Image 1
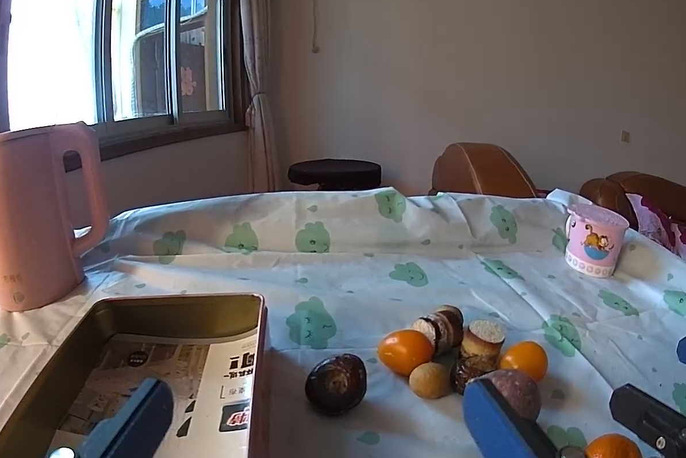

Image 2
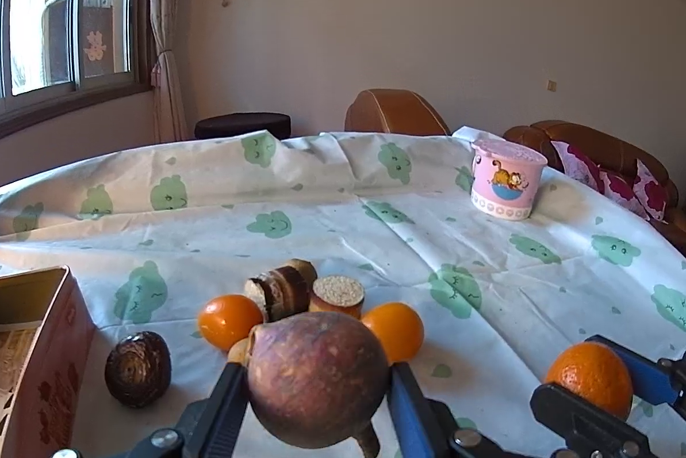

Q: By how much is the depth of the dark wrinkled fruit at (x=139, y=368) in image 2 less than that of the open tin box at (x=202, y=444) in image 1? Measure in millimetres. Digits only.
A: 30
